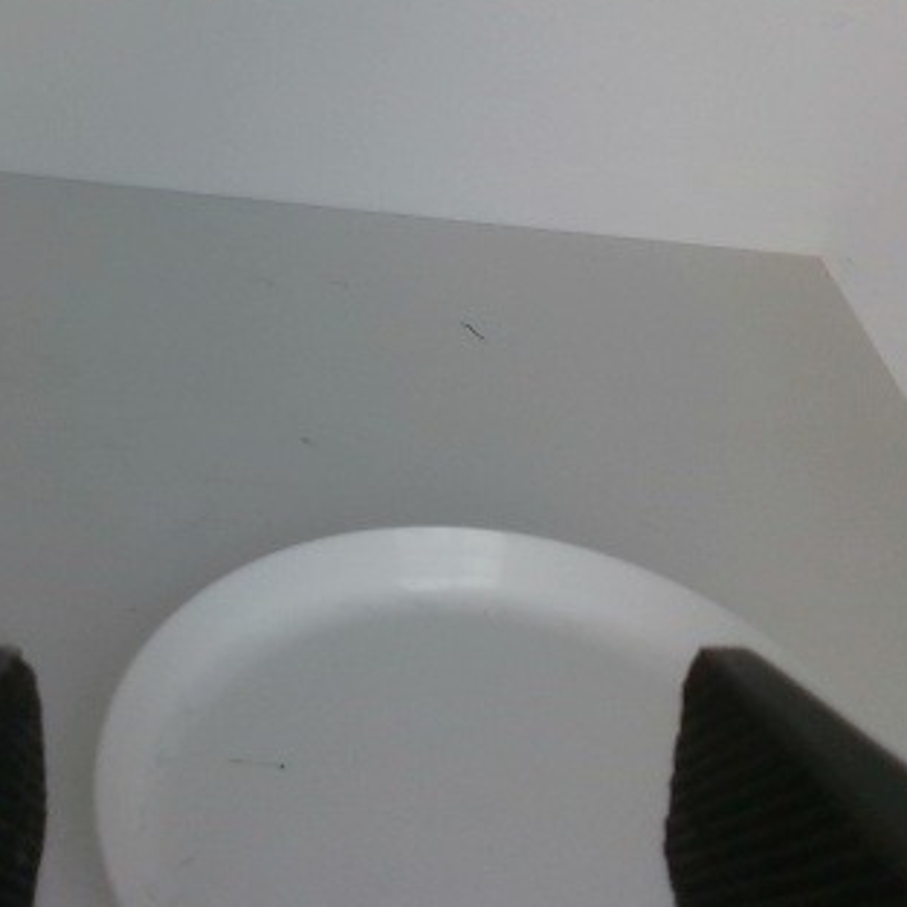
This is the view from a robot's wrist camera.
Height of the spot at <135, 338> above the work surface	0.0 centimetres
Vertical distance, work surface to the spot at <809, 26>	11.2 centimetres
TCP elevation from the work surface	16.7 centimetres
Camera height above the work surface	25.3 centimetres
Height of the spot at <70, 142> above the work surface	1.7 centimetres
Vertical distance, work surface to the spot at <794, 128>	6.3 centimetres
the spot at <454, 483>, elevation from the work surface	0.0 centimetres
